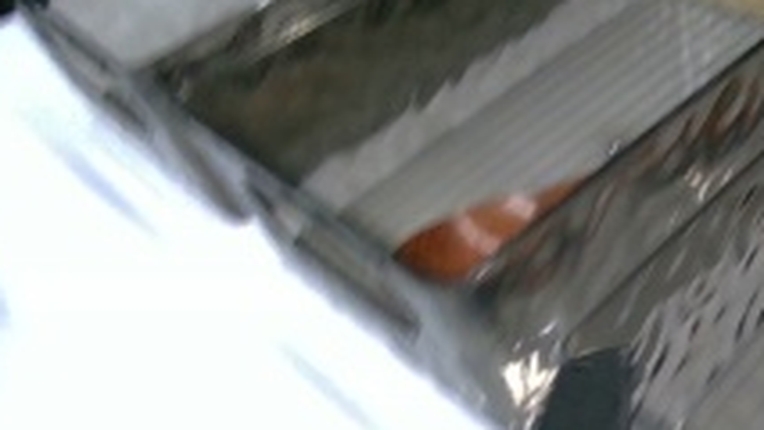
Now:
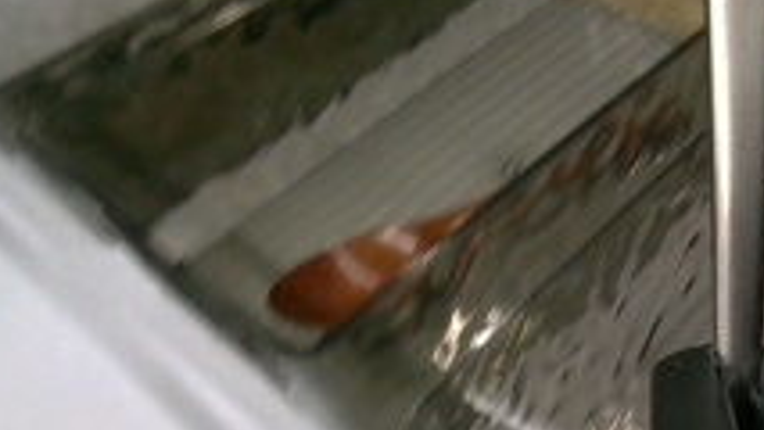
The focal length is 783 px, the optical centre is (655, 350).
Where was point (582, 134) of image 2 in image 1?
[715, 86]
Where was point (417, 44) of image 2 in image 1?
[521, 36]
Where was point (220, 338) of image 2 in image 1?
[340, 304]
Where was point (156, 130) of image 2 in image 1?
[283, 108]
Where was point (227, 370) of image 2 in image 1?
[348, 334]
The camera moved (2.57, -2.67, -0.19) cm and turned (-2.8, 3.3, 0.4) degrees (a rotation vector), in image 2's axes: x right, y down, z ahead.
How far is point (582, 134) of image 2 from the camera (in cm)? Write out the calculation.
Same point in image 1: (715, 86)
Lens distortion: small
Without the rotation = (715, 86) rotated by (2.8, -3.3, -0.4) degrees = (668, 43)
Shift in y = 43 - 134 = -91 px
Pixels from centre = 43 - 350 = -307 px
Depth = (focal length × move down - pixels from centre × move ahead) / shift = (783 × (-2.67) - (-307) × (-0.19)) / (-91) = (-2090.61 - 58.33) / (-91) = -2148.94 / (-91) = 23.6 cm
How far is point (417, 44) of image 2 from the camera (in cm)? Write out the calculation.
Same point in image 1: (521, 36)
Lens distortion: small
Without the rotation = (521, 36) rotated by (2.8, -3.3, -0.4) degrees = (468, -12)
Shift in y = -12 - 44 = -56 px
Pixels from centre = -12 - 350 = -362 px
Depth = (focal length × move down - pixels from centre × move ahead) / shift = (783 × (-2.67) - (-362) × (-0.19)) / (-56) = (-2090.61 - 68.78) / (-56) = -2159.39 / (-56) = 38.6 cm
